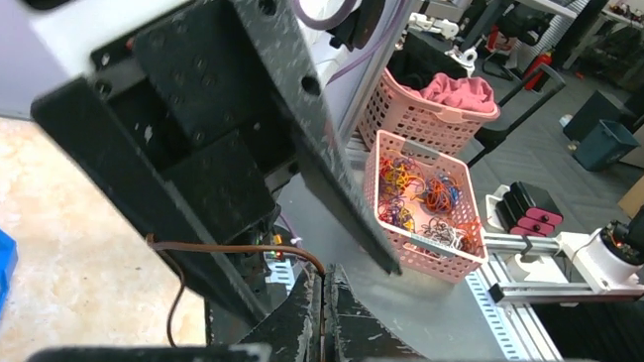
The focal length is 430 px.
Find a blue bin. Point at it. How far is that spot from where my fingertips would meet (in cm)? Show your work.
Where the fingertips would meet: at (322, 272), depth ≈ 14.9 cm
Blue bin: at (608, 142), depth ≈ 349.0 cm
Forward = object depth - fingertip depth = 349.0 - 14.9 = 334.1 cm
Right of the fingertips ≈ 235.3 cm
Down from the fingertips ≈ -62.7 cm
Total distance = sqrt(forward^2 + right^2 + down^2) = sqrt(334.1^2 + 235.3^2 + (-62.7)^2) = 413.4 cm
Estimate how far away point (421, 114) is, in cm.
89.1
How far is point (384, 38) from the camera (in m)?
0.767
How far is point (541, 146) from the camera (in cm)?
361.6
